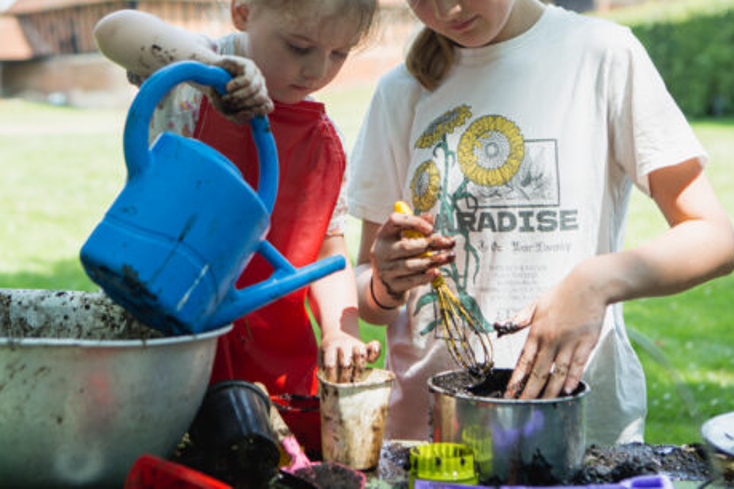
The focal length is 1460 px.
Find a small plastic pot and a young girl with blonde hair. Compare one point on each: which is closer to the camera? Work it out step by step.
Small plastic pot: pixel (354, 417), depth ≈ 140.1 cm
Young girl with blonde hair: pixel (515, 165), depth ≈ 179.8 cm
Depths: 140.1 < 179.8
Closer to the camera: small plastic pot
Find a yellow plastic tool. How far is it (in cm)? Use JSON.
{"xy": [458, 320], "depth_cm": 180.6}
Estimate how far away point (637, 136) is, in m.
1.738
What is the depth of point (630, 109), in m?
1.764
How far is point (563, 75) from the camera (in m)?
1.824
